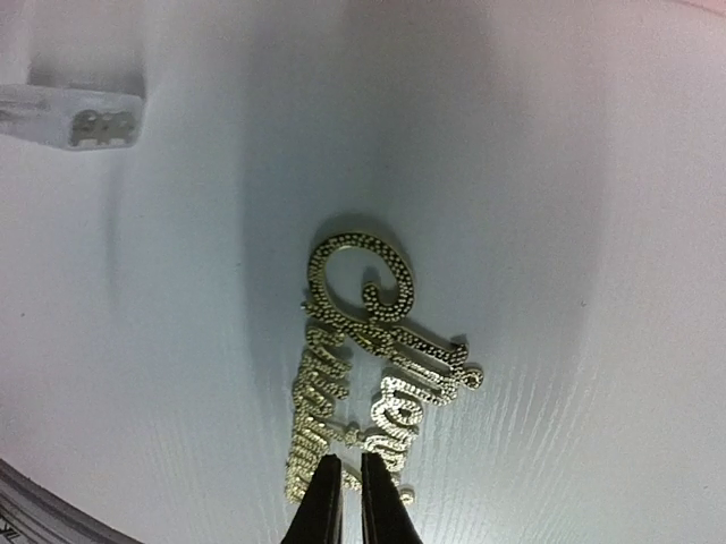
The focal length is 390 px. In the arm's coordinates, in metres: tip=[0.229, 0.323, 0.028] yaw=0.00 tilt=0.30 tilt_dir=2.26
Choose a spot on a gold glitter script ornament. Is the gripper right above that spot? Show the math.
Gold glitter script ornament: at (372, 336)
Spot straight below the gripper: (371, 407)
Gap right in the picture ≈ 0.001 m
Gap up in the picture ≈ 0.027 m
Picture right, in the arm's axes = (cos(yaw), sin(yaw)) = (cos(0.00), sin(0.00)) = (1.000, 0.000)
Picture up, in the arm's axes = (-sin(yaw), cos(yaw)) = (0.000, 1.000)
Move = gap right × picture right + gap up × picture up = 0.001 × (1.000, 0.000) + 0.027 × (0.000, 1.000) = (0.001, 0.027) m
Goal = tip + move = (0.229, 0.323) + (0.001, 0.027) = (0.230, 0.350) m
Length of the move = √(0.001² + 0.027²) = 0.027 m
Lined up (within 0.02 m)? 0.027 ≥ 0.02, so no
